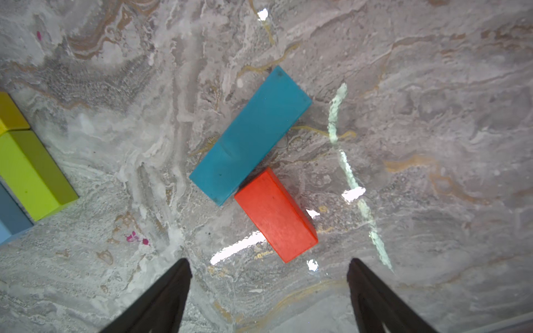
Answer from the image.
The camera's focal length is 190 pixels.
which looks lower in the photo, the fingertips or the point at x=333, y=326 the point at x=333, y=326
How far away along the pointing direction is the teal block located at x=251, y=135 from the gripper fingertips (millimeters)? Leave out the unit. 50
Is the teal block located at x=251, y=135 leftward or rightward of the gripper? left
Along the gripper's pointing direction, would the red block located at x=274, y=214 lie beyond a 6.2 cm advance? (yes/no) no
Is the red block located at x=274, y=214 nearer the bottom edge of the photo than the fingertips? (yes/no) no
